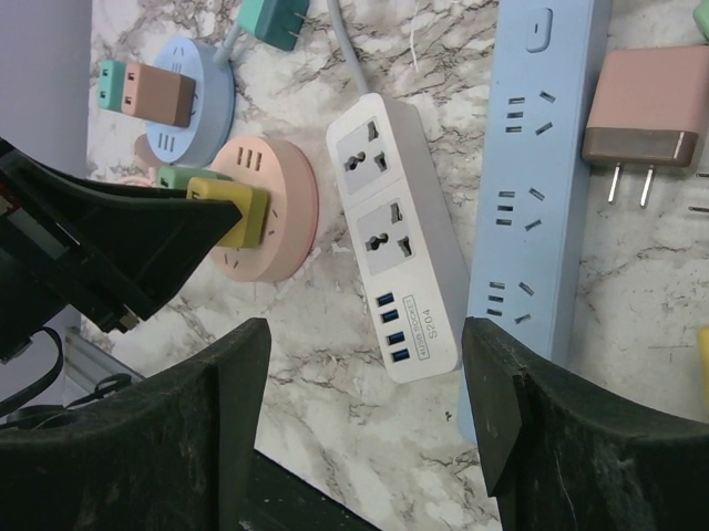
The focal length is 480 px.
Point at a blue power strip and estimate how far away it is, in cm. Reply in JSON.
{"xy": [550, 30], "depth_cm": 20.5}
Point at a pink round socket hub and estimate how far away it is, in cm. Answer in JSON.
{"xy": [263, 163], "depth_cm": 33.3}
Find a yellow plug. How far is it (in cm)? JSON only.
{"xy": [204, 188], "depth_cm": 29.2}
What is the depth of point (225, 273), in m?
0.37
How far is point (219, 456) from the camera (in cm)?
10.1
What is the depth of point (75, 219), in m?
0.23
